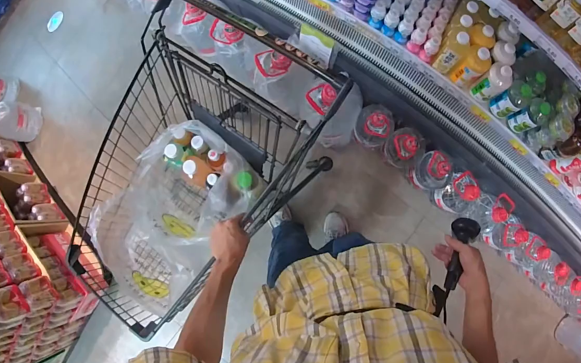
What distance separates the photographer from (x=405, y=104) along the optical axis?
1.135m

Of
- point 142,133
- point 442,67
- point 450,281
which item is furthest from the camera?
point 442,67

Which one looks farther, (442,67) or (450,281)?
(442,67)

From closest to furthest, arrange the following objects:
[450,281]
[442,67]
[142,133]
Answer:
[450,281], [142,133], [442,67]

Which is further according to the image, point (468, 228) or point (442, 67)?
point (442, 67)

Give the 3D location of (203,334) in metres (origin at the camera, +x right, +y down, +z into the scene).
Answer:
(-0.137, 0.245, 0.456)

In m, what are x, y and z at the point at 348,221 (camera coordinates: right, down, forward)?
(0.255, 0.178, 1.389)

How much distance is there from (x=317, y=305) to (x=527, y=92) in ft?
2.986

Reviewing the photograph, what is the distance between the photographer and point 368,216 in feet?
4.585

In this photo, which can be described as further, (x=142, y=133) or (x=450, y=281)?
(x=142, y=133)

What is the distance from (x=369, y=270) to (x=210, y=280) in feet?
0.947

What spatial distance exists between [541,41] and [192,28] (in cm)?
125.1

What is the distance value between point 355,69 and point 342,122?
214 millimetres

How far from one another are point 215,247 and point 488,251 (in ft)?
4.207

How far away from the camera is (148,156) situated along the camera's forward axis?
0.869m

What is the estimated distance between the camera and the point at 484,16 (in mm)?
842

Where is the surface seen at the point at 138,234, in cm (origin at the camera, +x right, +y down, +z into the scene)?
(-53.6, 19.5, 103.7)

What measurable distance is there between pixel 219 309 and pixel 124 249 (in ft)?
2.107

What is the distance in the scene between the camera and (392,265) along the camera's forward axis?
1.860 ft

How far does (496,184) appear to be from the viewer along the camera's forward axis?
42.38 inches

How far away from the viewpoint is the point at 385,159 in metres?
1.320

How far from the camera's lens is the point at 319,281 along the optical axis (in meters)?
0.554

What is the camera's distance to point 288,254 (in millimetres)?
748
